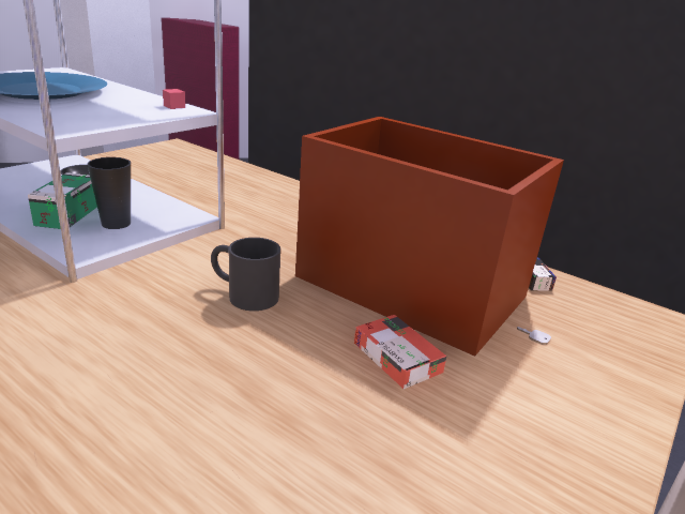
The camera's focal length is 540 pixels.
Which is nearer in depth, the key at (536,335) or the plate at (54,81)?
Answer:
key
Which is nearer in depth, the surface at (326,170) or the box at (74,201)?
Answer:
surface at (326,170)
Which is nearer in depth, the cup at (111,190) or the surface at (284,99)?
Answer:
cup at (111,190)
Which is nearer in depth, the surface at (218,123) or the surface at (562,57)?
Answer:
surface at (218,123)
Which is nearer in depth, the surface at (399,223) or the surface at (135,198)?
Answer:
surface at (399,223)
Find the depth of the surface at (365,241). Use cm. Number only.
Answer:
73.9
